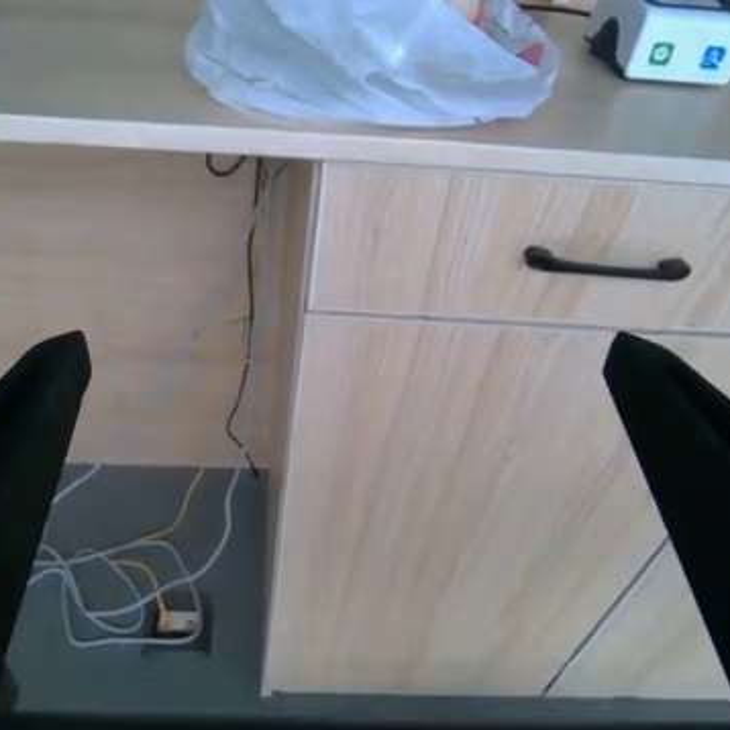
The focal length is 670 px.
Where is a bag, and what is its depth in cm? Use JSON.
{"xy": [388, 62], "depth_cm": 38.0}
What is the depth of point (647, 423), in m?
0.117
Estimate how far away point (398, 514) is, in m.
0.712
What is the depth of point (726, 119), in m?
0.516
